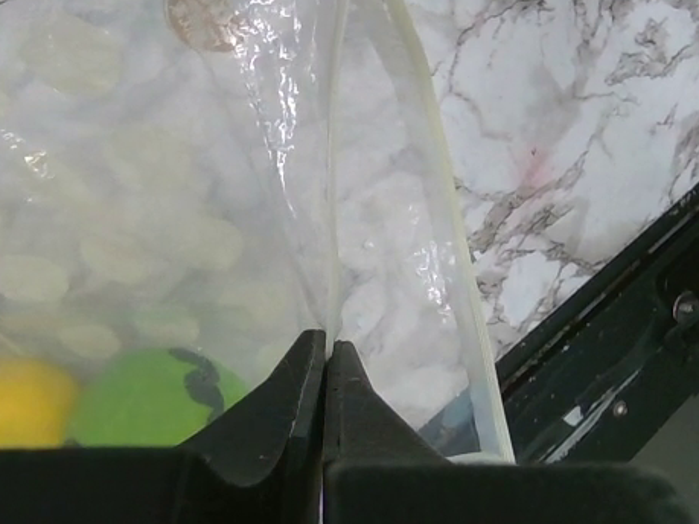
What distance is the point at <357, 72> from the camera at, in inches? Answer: 13.9 in
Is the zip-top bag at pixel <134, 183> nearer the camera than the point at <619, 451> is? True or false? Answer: true
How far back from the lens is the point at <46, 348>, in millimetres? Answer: 299 mm
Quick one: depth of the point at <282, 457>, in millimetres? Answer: 74 mm
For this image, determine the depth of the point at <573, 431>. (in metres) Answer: 0.445 m
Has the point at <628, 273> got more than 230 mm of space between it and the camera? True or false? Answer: true
